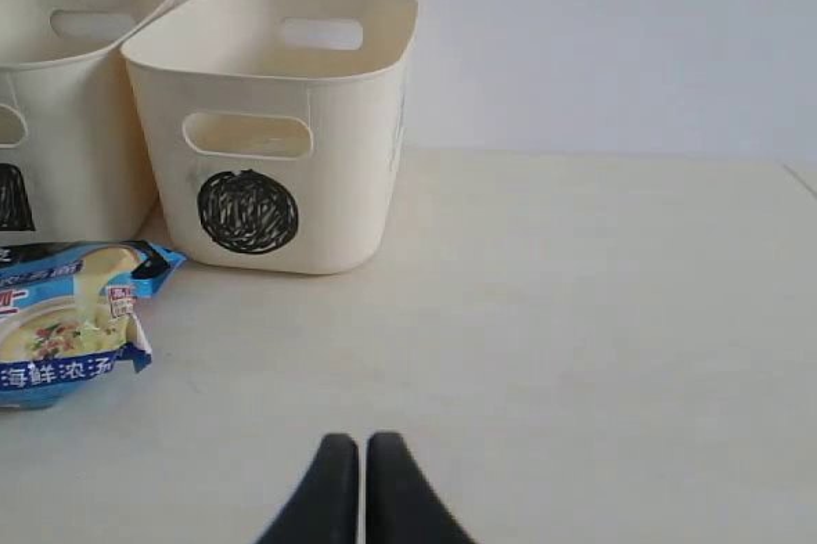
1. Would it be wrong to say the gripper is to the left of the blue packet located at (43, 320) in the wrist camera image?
yes
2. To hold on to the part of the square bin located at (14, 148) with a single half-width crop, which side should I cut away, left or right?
right
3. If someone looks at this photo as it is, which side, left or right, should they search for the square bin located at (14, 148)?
left
